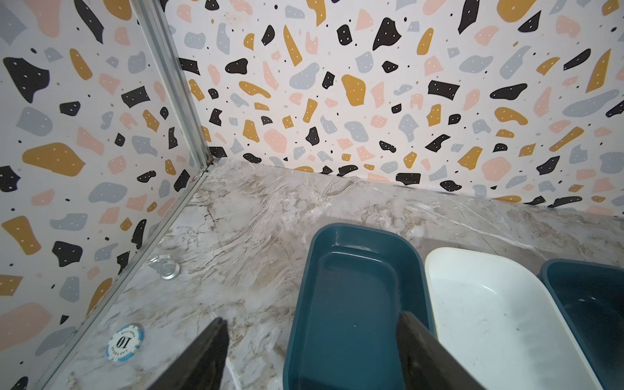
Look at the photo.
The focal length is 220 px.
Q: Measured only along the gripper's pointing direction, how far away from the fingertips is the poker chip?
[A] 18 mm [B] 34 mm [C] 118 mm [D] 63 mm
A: [C] 118 mm
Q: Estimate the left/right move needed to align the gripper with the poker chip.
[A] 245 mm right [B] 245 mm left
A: [B] 245 mm left
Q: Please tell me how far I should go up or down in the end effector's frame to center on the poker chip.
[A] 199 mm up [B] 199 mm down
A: [B] 199 mm down
